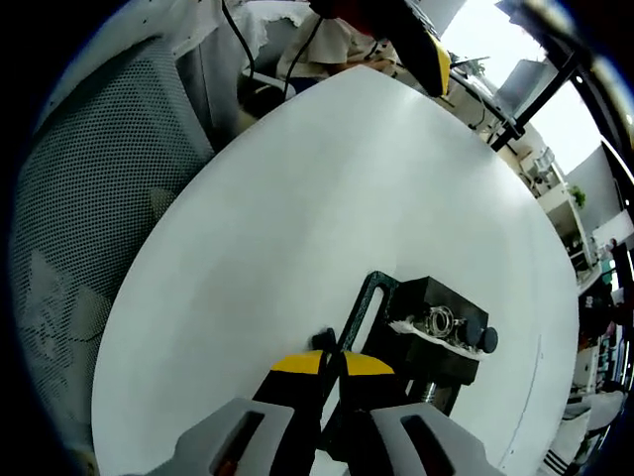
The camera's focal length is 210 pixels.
Question: Now find how far the white table seen at <297, 198> is from the vise seen at <438, 296>. (Unit: inches) Digits only.
Answer: 5.4

Question: Now find how far the point at <303, 147> is from the point at <219, 372>. (Unit: inches) Digits only.
Answer: 8.7

Question: Now find how far the point at <249, 335> is from the point at <493, 250>. (Unit: inches) Digits only.
Answer: 12.3

Question: Now find how far the point at <258, 306> is from the point at <496, 220>. (Unit: inches) Digits only.
Answer: 14.1

